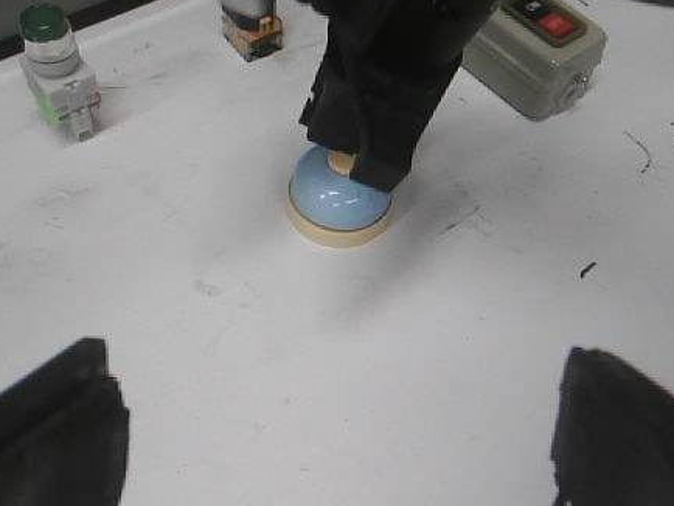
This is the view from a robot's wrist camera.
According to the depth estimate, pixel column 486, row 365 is 39.9 cm from the camera.
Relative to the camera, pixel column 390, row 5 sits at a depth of 29.8 cm.
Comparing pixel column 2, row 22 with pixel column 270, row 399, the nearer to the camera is pixel column 270, row 399.
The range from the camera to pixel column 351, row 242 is 43.4 cm.
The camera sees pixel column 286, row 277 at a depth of 42.2 cm.
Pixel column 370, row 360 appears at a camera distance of 39.6 cm.
